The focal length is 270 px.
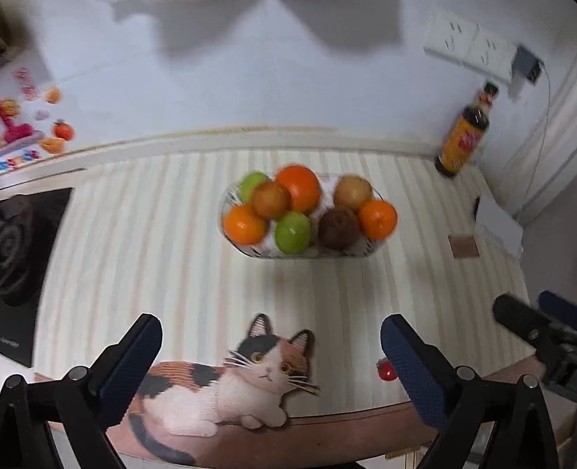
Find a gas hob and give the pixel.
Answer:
[0,254]

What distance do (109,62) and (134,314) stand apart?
1.379ft

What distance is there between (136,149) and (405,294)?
0.583 metres

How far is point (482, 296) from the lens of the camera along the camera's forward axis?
40.2 centimetres

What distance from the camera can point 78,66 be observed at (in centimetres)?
28.9

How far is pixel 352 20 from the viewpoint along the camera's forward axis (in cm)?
30.3

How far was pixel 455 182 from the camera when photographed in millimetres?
532

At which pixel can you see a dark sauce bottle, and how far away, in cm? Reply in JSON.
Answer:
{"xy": [465, 135], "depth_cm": 42.8}

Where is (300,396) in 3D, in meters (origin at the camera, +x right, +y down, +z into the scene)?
(0.020, 0.219, 0.320)

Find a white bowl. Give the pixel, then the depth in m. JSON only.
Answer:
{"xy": [373, 246], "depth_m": 0.414}

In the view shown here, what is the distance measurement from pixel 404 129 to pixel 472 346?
1.460 ft

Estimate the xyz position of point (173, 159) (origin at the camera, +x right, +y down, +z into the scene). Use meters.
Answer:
(-0.236, -0.157, 0.506)

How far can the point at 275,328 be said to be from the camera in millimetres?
364

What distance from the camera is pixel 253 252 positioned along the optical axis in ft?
1.290

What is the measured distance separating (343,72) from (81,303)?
59.5cm

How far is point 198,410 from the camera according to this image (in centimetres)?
29.7

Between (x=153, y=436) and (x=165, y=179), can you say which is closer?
(x=153, y=436)

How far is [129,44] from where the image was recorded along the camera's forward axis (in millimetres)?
291

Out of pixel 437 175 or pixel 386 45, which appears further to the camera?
pixel 437 175

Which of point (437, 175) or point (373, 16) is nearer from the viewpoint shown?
point (373, 16)
